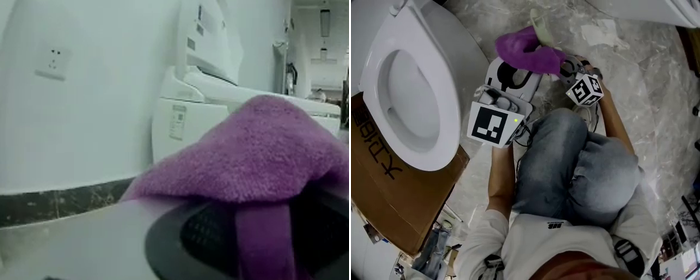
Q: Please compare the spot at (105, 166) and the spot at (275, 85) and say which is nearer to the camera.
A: spot at (105, 166)
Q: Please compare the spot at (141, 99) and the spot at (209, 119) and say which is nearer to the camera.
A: spot at (209, 119)
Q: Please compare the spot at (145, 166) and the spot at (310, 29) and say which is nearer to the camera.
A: spot at (145, 166)
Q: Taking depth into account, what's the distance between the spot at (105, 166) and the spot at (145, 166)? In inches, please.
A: 6.6
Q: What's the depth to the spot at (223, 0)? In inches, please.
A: 29.7
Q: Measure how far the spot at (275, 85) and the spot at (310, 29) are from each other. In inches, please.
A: 100.8
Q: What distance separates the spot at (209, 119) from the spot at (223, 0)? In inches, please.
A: 28.9
